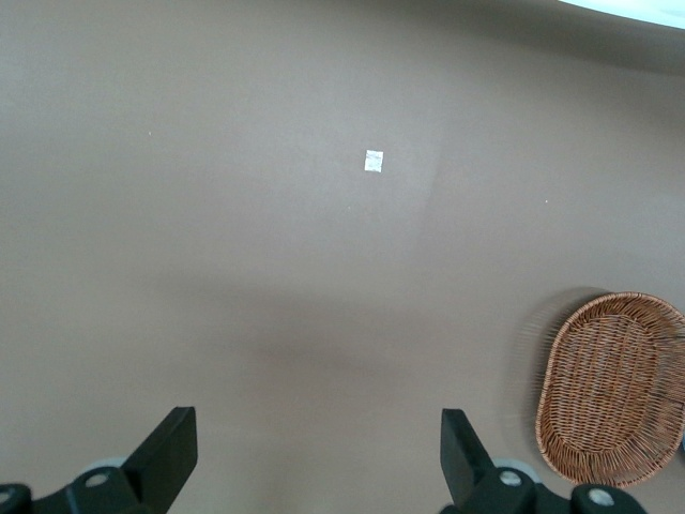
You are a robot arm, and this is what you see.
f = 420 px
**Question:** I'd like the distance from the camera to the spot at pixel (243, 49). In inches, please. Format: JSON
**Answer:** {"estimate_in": 22.2}

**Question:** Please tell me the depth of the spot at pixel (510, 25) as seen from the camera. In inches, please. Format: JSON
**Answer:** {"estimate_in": 22.4}

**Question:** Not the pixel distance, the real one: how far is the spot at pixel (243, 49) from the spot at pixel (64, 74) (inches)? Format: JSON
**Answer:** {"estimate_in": 9.7}

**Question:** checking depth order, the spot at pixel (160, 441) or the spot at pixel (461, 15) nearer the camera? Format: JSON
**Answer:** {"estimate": "spot at pixel (160, 441)"}

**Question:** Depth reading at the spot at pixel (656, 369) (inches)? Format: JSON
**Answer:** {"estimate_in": 24.8}

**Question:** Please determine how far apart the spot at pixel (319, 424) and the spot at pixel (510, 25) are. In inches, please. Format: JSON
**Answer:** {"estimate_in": 25.1}

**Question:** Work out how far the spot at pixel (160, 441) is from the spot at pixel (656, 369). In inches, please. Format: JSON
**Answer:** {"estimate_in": 29.4}

